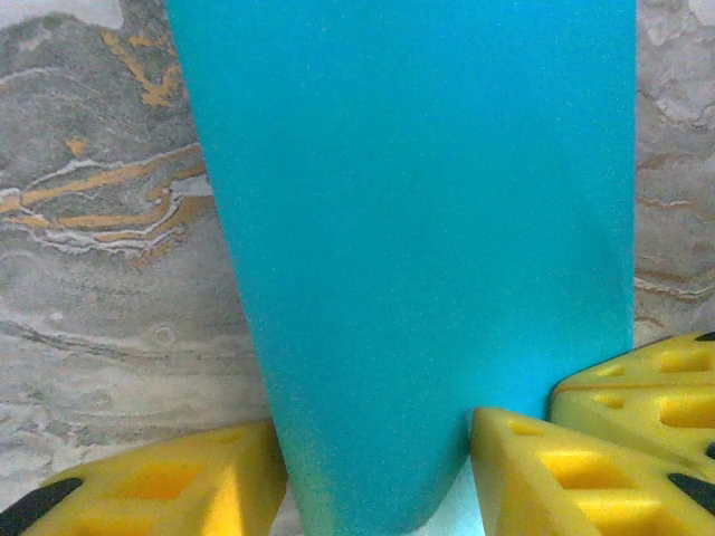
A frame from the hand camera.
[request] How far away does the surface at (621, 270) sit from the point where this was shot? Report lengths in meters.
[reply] 0.103 meters
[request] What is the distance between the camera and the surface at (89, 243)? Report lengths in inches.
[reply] 2.8 inches
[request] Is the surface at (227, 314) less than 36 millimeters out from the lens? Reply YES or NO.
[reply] NO
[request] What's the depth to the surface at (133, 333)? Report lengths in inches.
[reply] 3.1 inches
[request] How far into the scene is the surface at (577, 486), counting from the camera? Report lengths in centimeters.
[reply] 7.2 centimeters
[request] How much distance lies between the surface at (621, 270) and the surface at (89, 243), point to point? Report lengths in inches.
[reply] 4.4 inches
